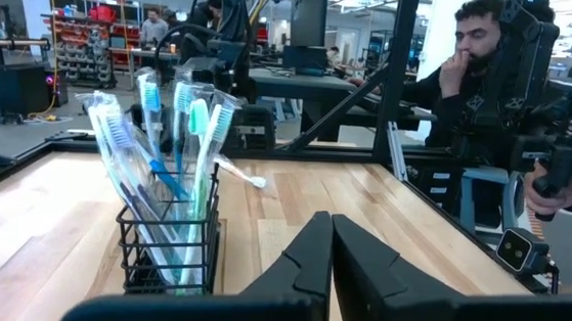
Could you tell me how far apart the point at [4, 96] and the point at [327, 174] really are, in centimeters? Just the number.
=> 382.0
depth check: the point at [327, 174] vs the point at [277, 199], which is farther
=> point at [327, 174]
For the point at [112, 267] and the point at [4, 96], whose distance to the camera is larger?
=> point at [4, 96]
Which one is farther, camera-wise: the point at [25, 247] or the point at [396, 82]?
=> point at [396, 82]
what depth is the point at [363, 233] at
Report lengths in centimeters. Just the number.
=> 8.6
